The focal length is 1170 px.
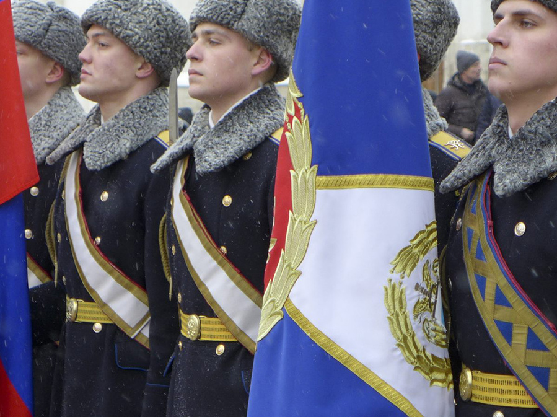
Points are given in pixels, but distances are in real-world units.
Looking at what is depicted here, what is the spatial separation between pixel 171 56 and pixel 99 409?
122 cm

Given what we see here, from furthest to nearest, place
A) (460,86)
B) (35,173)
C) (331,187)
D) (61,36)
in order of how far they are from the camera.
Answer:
(460,86) > (61,36) > (35,173) > (331,187)

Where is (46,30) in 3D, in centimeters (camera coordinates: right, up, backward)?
(-91, 70, -456)

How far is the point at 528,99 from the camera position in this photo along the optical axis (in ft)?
8.66

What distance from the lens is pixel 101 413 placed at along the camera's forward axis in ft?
12.2

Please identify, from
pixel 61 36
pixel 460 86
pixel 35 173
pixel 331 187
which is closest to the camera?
pixel 331 187

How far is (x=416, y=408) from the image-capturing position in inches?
98.1

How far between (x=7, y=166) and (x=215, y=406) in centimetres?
104

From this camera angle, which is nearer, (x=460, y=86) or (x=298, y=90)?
(x=298, y=90)

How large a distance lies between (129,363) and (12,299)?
1.37 feet

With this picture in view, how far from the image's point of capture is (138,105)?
3.91 metres

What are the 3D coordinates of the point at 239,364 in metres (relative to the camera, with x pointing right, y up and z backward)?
(-0.11, -0.44, -3.29)

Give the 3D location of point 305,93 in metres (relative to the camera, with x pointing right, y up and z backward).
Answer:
(0.06, 0.26, -2.60)

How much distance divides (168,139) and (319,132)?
54.3 inches

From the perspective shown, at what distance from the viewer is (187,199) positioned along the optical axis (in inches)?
135

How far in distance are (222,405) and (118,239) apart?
2.36ft

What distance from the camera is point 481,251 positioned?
8.56ft

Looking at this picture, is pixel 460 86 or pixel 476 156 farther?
pixel 460 86

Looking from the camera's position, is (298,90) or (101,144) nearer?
(298,90)

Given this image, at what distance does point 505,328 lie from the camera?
8.25 feet

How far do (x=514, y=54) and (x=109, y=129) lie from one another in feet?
5.36

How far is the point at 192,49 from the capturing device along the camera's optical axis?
11.7 feet

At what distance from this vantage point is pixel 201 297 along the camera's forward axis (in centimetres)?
334
